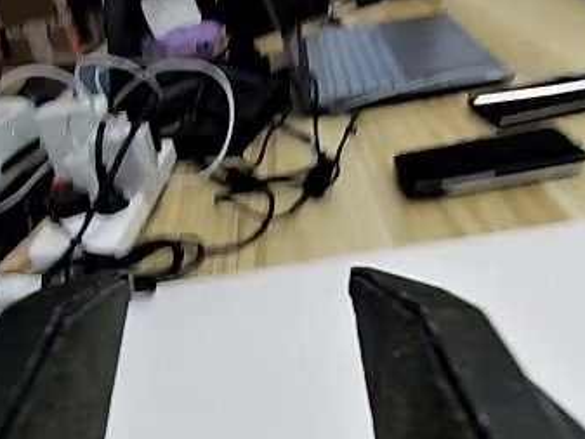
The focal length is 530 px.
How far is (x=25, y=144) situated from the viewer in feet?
1.89

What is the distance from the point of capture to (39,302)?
0.07 m

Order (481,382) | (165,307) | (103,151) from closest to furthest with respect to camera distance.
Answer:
(481,382) → (165,307) → (103,151)

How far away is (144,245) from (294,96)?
0.39m

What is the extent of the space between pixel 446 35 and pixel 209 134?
449mm

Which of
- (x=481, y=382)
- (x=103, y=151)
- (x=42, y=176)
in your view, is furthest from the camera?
(x=42, y=176)

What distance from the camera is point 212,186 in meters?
0.59

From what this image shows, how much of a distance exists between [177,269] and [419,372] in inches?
15.77

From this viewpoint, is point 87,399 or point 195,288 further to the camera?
point 195,288

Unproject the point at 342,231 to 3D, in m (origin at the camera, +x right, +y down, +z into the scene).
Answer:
(0.045, 0.012, 0.486)

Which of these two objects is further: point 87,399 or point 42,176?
point 42,176

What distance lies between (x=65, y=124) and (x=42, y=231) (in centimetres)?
11.9

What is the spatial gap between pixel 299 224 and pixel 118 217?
17.7 centimetres

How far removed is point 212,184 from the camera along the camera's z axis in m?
0.59

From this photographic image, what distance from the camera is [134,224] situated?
0.51 metres

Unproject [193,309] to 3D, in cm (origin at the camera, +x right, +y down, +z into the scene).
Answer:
(-7.8, 7.1, 40.4)

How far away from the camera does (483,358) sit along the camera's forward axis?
2.62 inches

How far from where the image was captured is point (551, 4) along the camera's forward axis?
944 mm

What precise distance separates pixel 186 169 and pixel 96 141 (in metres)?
0.15

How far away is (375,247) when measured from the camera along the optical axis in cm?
45.8

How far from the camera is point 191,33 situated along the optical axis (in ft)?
3.17

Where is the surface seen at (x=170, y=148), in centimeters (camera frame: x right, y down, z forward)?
(-14.9, -8.7, 63.6)

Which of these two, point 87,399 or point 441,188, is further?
point 441,188
